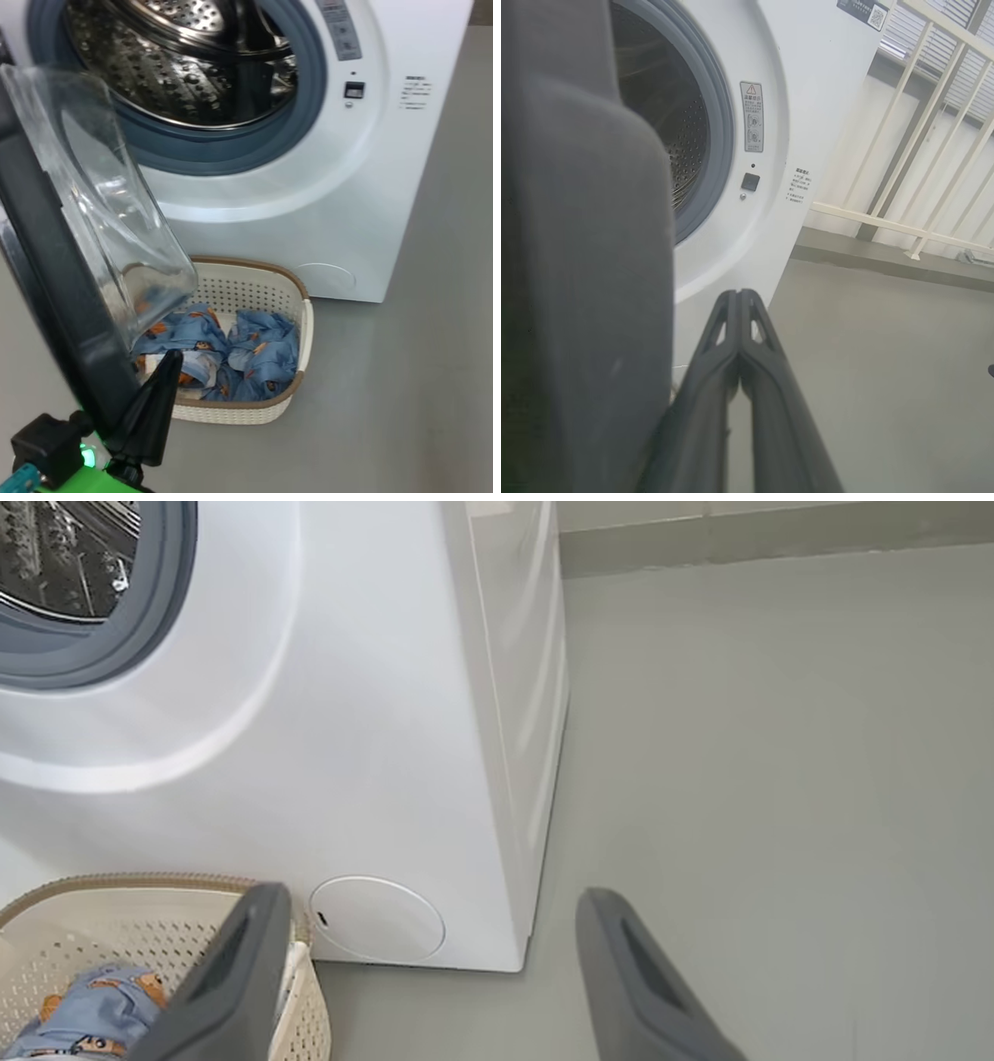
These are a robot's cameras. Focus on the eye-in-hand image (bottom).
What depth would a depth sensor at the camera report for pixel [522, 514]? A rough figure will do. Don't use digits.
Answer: Fifty-three centimetres
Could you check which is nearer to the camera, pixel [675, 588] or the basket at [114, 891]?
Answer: The basket at [114, 891]
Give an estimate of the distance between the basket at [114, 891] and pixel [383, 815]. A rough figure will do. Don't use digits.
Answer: Twenty-five centimetres
